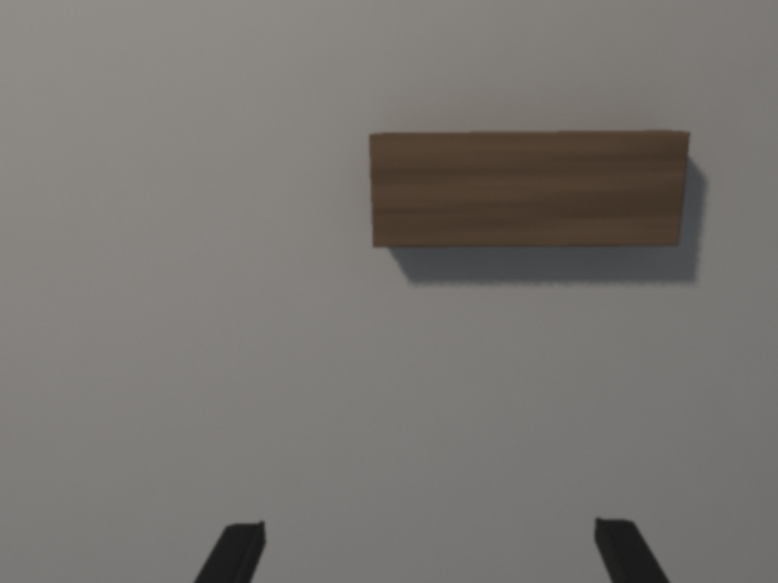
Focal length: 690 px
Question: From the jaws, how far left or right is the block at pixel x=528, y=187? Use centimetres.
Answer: 2.8 right

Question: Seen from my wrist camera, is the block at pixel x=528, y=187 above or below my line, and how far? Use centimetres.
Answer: 6.1 up

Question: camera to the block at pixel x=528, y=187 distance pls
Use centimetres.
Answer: 19.1

